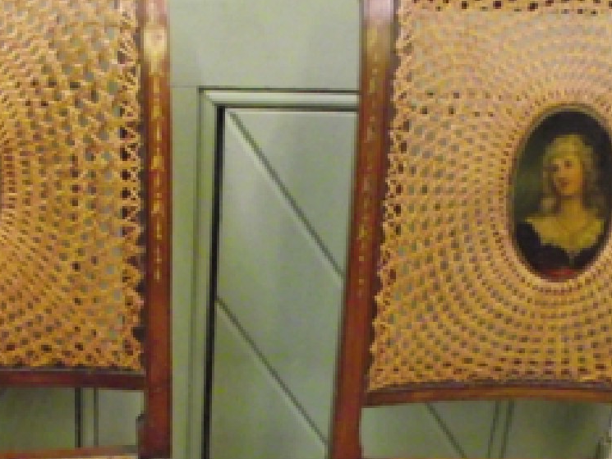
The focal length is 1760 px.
Going by depth from the camera, is the oval painted portrait at (564,192) the nearer one relative to the spot at (320,280)? yep
Please tell me the depth of the spot at (531,438) as seen from the camera. (in m) 1.83 metres
What's the range from the camera to the spot at (440,71)? (in m) 1.43 metres
What depth does the camera see the spot at (57,245) at? (in m) 1.48 metres
Q: distance between the oval painted portrait at (564,192) and the spot at (57,245)? (in m) 0.43 metres
